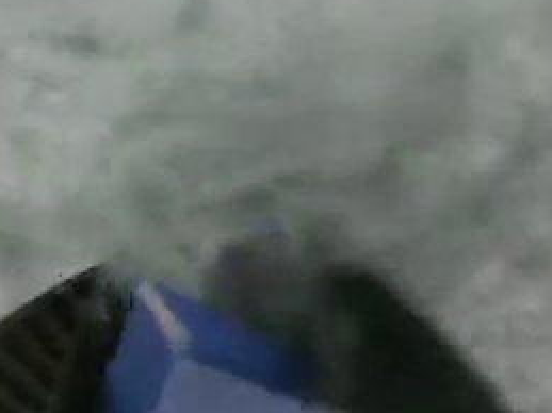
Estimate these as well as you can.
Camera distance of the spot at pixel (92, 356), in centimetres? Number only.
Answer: 11.6
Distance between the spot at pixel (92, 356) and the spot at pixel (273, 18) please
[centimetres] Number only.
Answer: 4.6
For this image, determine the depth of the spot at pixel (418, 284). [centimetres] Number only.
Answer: 12.4
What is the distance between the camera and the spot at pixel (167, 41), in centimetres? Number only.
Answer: 10.6
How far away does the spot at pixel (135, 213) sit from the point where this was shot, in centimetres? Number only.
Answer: 11.7
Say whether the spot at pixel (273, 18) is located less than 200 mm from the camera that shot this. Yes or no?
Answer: Yes.
